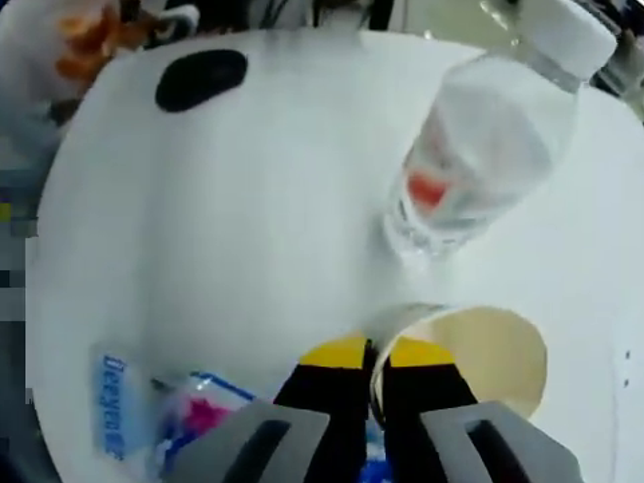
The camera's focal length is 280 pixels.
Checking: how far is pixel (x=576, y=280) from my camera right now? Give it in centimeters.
18.2 centimeters
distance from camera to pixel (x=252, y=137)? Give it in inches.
8.7 inches
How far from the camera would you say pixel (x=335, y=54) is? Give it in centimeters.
27.1 centimeters
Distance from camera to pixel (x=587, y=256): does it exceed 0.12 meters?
yes
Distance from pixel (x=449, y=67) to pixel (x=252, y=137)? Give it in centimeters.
25.8 centimeters
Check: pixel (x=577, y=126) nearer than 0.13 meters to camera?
no
